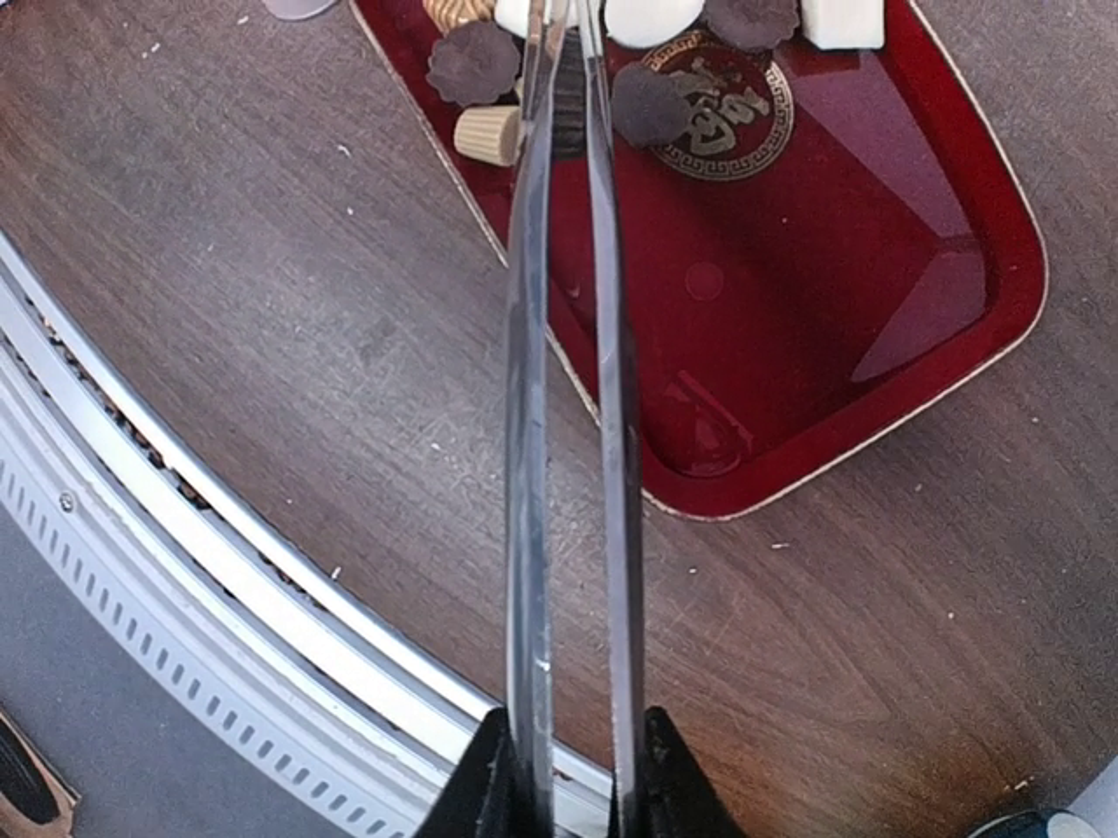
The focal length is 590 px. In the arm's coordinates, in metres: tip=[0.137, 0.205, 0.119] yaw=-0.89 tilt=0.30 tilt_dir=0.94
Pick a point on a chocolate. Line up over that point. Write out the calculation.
Chocolate: pixel (650, 105)
Where the gripper would land: (600, 530)
Error right in the picture ≈ 0.018 m
Error up in the picture ≈ 0.138 m
Picture right, in the arm's axes = (cos(yaw), sin(yaw)) = (cos(-0.89), sin(-0.89)) = (0.629, -0.777)
Picture up, in the arm's axes = (-sin(yaw), cos(yaw)) = (0.777, 0.629)
Move = error right × picture right + error up × picture up = 0.018 × (0.629, -0.777) + 0.138 × (0.777, 0.629) = (0.119, 0.073) m
Goal = tip + move = (0.137, 0.205) + (0.119, 0.073) = (0.256, 0.278) m
Length of the move = √(0.119² + 0.073²) = 0.140 m
Lined up already (within 0.02 m)? 0.140 ≥ 0.02, so no
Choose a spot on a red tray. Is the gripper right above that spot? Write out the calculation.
Red tray: pixel (835, 252)
Where the gripper would land: (600, 530)
Error right in the picture ≈ 0.080 m
Error up in the picture ≈ 0.096 m
Picture right, in the arm's axes = (cos(yaw), sin(yaw)) = (cos(-0.89), sin(-0.89)) = (0.629, -0.777)
Picture up, in the arm's axes = (-sin(yaw), cos(yaw)) = (0.777, 0.629)
Move = error right × picture right + error up × picture up = 0.080 × (0.629, -0.777) + 0.096 × (0.777, 0.629) = (0.125, -0.002) m
Goal = tip + move = (0.137, 0.205) + (0.125, -0.002) = (0.262, 0.203) m
Length of the move = √(0.125² + (-0.002)²) = 0.125 m
Lined up (within 0.02 m)? 0.125 ≥ 0.02, so no
